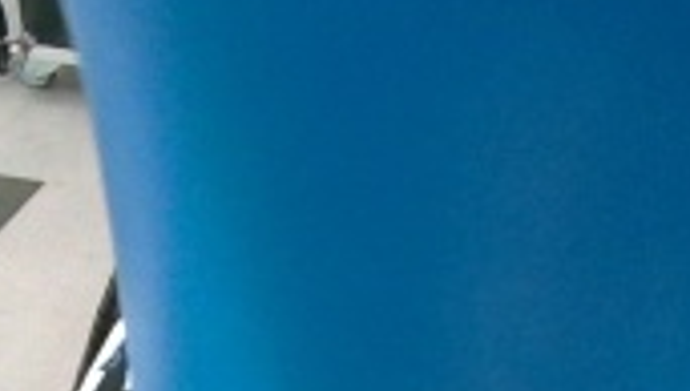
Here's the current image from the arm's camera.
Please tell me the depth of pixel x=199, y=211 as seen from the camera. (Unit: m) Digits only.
0.049

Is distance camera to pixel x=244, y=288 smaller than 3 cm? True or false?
false

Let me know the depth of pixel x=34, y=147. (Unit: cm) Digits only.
187.8

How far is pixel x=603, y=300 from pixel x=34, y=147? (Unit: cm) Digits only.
195.4

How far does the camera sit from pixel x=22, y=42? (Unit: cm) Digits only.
212.1

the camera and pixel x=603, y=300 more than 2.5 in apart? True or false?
false

